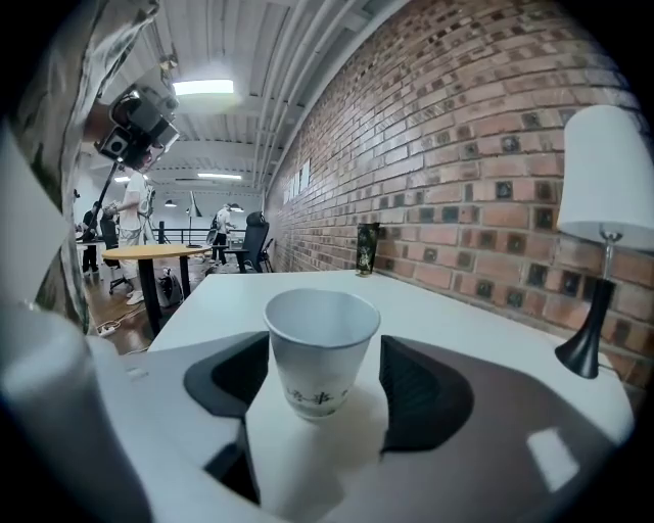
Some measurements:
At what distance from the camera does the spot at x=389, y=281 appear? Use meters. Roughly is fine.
I'd say 0.50 m.
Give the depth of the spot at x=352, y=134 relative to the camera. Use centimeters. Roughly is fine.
73 cm from the camera.
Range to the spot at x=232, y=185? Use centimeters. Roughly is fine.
391 cm.
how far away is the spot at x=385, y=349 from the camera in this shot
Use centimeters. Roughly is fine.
About 8 cm.
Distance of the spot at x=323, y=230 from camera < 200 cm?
yes
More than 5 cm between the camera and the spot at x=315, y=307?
yes
